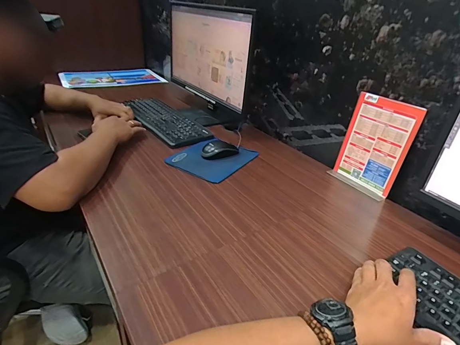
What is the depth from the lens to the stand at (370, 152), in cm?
67.5
